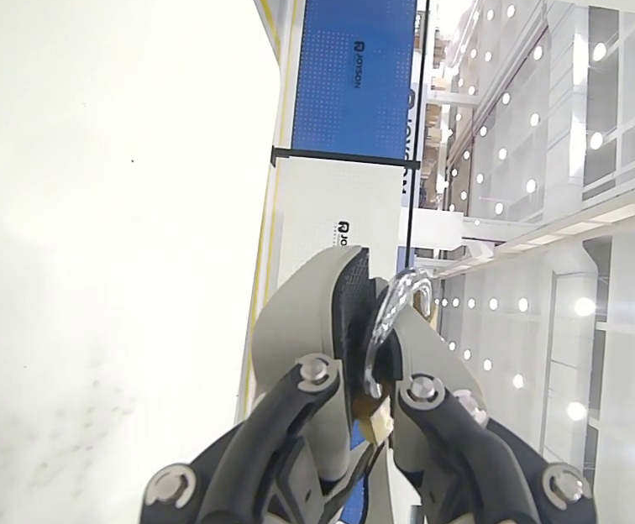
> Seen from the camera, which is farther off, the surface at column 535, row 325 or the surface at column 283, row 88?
the surface at column 535, row 325
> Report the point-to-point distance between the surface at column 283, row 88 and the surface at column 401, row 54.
0.93 m
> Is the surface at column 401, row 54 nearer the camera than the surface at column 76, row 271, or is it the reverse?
the surface at column 76, row 271
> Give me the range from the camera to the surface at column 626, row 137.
7.04 m
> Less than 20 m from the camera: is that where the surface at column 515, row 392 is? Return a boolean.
true
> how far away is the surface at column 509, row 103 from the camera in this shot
9.73 m
